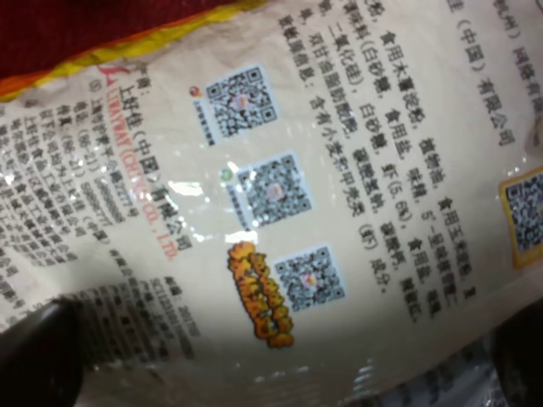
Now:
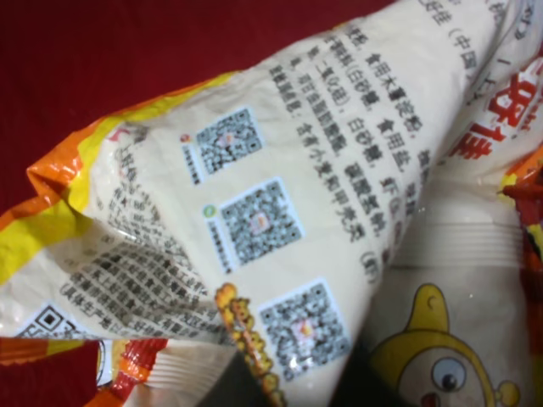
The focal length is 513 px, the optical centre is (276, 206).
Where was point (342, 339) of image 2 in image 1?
moved
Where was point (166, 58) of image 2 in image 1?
out of view
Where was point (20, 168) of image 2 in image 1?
out of view
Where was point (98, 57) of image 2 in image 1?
out of view
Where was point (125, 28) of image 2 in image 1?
out of view
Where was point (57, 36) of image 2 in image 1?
out of view
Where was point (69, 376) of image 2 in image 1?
out of view
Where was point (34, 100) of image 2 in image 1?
out of view
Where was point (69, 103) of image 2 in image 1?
out of view
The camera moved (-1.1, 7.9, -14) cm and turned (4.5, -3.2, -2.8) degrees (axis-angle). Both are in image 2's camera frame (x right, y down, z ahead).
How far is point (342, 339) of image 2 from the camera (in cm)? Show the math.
In image 1: it moved, so can't triangulate
Depth ~ 7.3 cm
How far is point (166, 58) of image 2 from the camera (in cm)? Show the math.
In image 1: out of view, so can't triangulate
Depth ~ 29.1 cm
